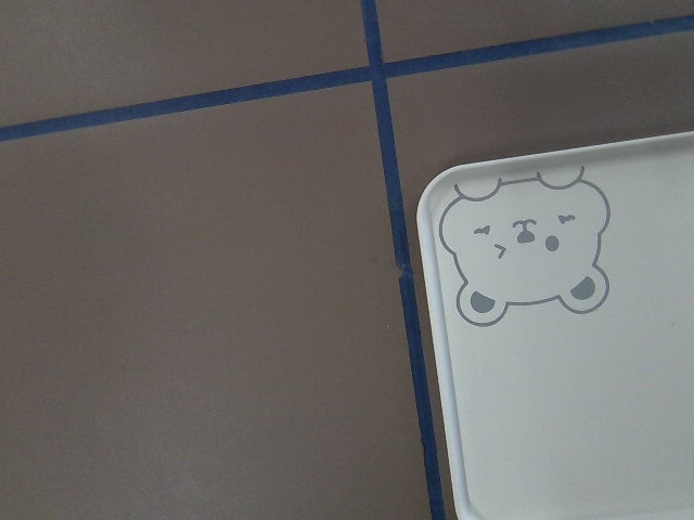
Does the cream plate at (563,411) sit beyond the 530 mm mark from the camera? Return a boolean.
false
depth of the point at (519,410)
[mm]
Judging by eye, the point at (519,410) is 350 mm from the camera.
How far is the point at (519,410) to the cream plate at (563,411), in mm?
The point at (519,410) and the cream plate at (563,411) sit about 30 mm from each other.
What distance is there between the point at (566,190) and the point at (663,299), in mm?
As the crow flies, the point at (566,190) to the point at (663,299) is 99 mm.
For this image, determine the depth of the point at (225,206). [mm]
The distance from the camera to the point at (225,206) is 354 mm.
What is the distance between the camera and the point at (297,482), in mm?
The depth of the point at (297,482) is 366 mm.
